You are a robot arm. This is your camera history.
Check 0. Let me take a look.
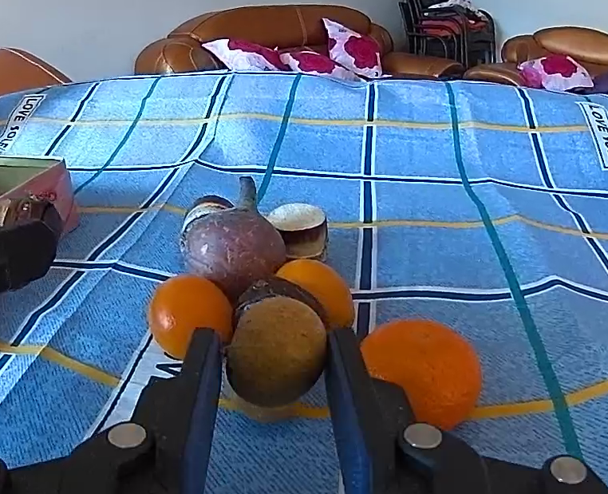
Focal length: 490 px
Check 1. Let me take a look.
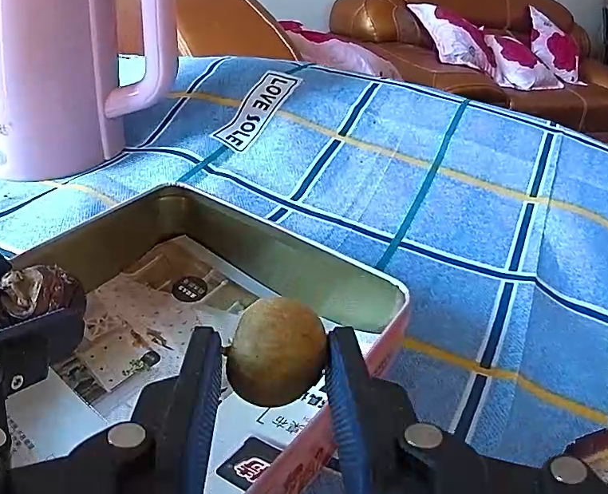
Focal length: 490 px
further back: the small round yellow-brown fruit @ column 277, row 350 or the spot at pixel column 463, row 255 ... spot at pixel column 463, row 255
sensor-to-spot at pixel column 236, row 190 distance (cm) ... 33.9
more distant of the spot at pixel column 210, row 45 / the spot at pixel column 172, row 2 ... spot at pixel column 210, row 45
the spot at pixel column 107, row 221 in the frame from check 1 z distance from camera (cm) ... 23.3
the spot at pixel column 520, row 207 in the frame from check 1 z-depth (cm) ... 32.4
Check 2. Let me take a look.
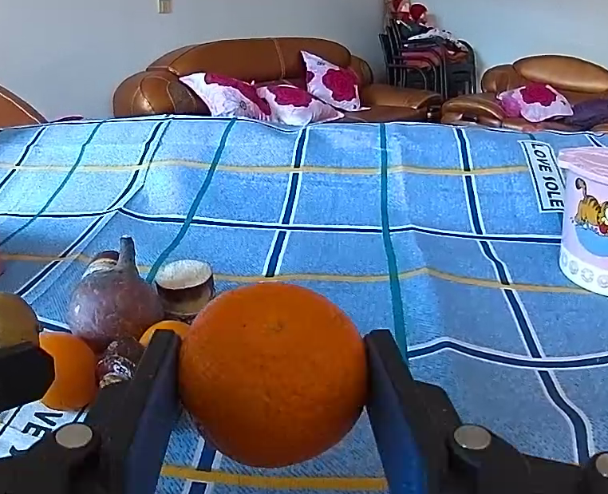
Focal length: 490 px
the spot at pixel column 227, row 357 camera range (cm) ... 10.3
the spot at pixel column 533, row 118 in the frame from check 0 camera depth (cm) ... 41.6
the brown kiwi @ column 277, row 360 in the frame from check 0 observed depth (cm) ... 10.8
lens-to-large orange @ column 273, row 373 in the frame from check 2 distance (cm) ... 10.0
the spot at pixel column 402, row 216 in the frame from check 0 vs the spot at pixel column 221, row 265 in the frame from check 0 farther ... spot at pixel column 402, row 216 in the frame from check 0
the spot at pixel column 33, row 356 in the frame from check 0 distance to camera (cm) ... 18.4
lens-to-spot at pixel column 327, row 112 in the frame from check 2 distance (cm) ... 271.4
